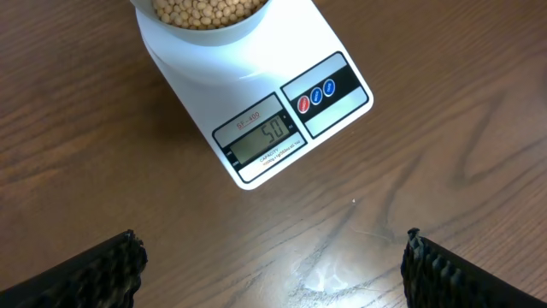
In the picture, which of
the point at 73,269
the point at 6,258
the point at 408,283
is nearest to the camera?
the point at 73,269

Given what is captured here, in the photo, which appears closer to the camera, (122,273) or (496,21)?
(122,273)

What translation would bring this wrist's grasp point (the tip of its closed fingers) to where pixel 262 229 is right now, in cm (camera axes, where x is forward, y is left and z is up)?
(16.2, 1.1, -3.6)

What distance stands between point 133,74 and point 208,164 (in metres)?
0.112

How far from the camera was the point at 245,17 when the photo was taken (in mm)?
225

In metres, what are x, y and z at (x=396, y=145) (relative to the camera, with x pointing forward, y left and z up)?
(0.274, -0.119, 0.008)

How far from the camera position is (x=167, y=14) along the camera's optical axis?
21.8 centimetres

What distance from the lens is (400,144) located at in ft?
0.902

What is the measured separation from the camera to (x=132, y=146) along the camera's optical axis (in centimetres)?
25.6

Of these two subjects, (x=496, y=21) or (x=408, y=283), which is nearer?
(x=408, y=283)

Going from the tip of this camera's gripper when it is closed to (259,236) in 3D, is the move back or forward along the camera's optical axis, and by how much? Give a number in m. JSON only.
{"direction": "forward", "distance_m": 0.161}

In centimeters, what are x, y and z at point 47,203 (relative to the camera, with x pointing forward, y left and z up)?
(24.6, 20.5, -4.4)

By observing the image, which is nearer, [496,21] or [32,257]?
[32,257]

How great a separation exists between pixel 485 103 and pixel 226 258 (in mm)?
303

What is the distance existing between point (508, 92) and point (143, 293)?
1.347 ft

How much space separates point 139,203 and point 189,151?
0.065m

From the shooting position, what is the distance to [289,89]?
0.821ft

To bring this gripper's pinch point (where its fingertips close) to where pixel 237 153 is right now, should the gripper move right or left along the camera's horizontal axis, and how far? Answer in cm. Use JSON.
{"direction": "left", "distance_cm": 3.3}

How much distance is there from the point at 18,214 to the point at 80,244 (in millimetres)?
60

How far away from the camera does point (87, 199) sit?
0.249 m

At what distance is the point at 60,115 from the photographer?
25.4 centimetres

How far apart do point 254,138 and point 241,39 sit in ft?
0.272

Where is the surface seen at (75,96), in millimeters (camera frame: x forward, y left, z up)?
(256, 187, 54)

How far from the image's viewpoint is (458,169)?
277 mm

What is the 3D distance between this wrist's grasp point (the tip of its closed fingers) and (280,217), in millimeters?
166

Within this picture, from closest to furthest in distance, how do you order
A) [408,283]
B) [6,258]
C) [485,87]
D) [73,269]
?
[73,269], [408,283], [6,258], [485,87]

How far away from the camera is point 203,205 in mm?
256
